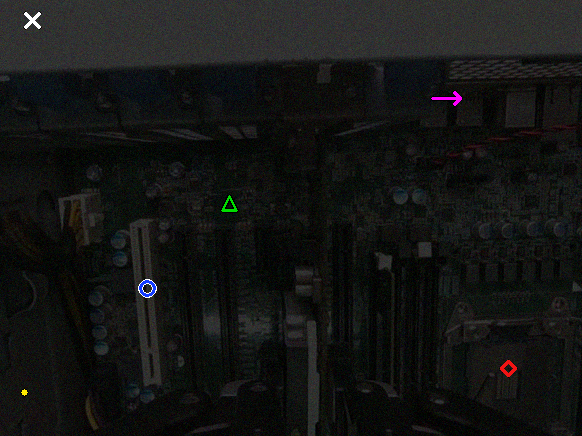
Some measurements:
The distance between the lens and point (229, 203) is 21.5 centimetres.
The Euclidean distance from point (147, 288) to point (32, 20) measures 16.5 centimetres.
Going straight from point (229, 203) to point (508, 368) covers 18.3 centimetres.
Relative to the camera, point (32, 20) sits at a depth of 5.9 centimetres.
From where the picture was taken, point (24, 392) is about 17.1 centimetres away.
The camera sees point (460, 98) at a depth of 19.9 centimetres.
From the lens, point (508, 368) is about 23.8 centimetres away.
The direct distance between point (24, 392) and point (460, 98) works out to 23.6 centimetres.
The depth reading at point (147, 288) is 20.7 centimetres.
